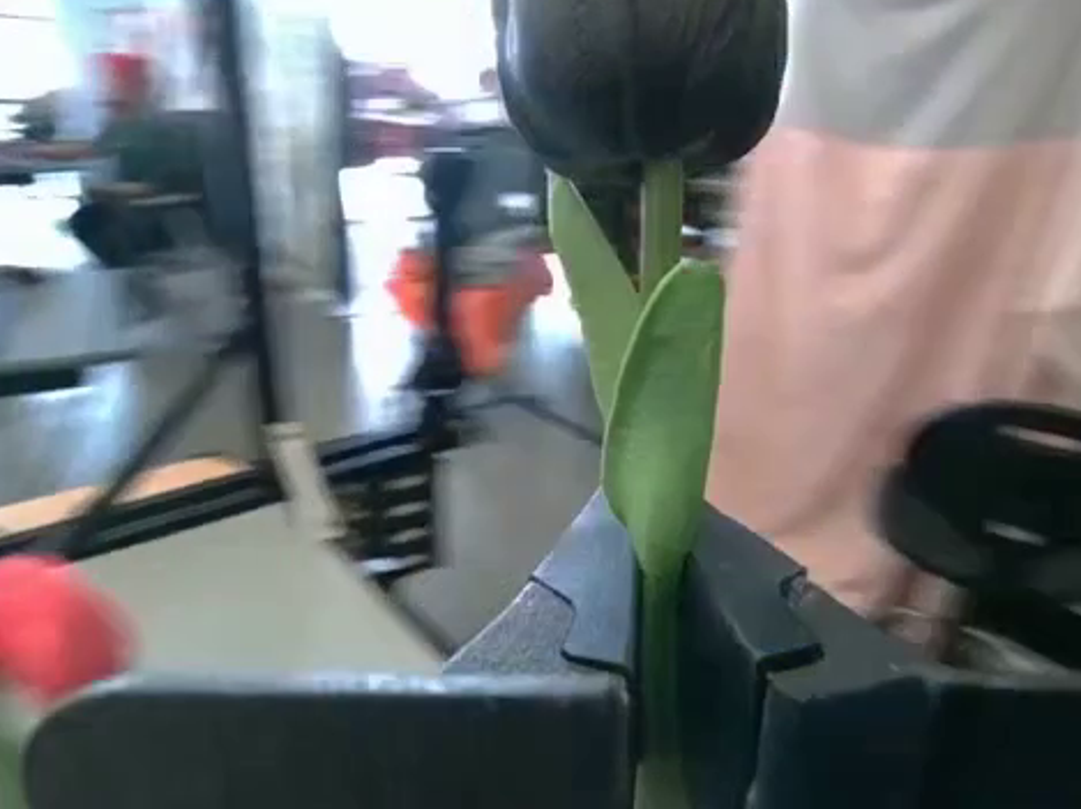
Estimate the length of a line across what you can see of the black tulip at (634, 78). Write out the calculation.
True size ≈ 3.6 cm
Edge pixels: (501, 78), (780, 78)
Size in the image = 780 - 501 = 279 px
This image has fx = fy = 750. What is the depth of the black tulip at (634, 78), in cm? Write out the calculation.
Distance = focal length · true size / size in the image = 750 · 3.6 / 279 = 9.7 cm
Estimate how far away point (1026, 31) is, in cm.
159.4
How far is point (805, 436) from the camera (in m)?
2.242
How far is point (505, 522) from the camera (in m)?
2.507
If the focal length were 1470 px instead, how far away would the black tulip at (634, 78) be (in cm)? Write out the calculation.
Distance = focal length · true size / size in the image = 1470 · 3.6 / 279 = 19.0 cm
